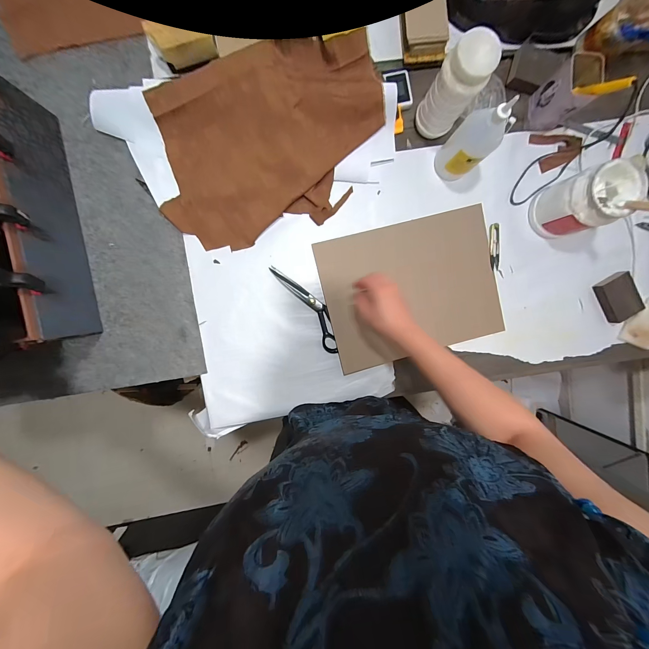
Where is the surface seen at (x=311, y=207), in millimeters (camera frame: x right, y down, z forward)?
(-29, -262, 631)

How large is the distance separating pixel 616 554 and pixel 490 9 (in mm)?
989

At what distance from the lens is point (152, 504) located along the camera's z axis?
1.472 m

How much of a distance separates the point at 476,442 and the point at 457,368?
195 mm

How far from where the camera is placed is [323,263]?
64.9cm

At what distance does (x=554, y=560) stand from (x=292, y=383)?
0.541m

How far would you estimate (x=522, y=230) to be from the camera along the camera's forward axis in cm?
67.7

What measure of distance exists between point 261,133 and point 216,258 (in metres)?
0.278

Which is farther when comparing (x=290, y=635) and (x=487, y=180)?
(x=487, y=180)

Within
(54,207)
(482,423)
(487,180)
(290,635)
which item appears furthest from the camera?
(487,180)

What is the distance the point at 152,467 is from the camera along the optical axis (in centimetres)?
149.9

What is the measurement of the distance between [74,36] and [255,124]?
401mm

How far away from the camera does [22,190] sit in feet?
1.600

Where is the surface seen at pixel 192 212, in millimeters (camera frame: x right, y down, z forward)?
(-290, -246, 619)

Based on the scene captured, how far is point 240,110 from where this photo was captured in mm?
571

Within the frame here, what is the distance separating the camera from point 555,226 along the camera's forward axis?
0.640m

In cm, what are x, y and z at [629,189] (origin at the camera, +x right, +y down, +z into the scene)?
(61.5, -27.3, 56.8)

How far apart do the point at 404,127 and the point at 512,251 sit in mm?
385

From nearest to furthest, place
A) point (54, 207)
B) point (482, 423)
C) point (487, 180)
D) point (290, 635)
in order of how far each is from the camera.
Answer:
point (290, 635), point (482, 423), point (54, 207), point (487, 180)

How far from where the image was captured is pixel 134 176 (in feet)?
1.973

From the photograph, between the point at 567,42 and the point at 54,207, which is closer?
the point at 54,207

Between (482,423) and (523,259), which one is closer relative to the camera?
(482,423)

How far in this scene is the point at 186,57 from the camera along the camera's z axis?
558 millimetres
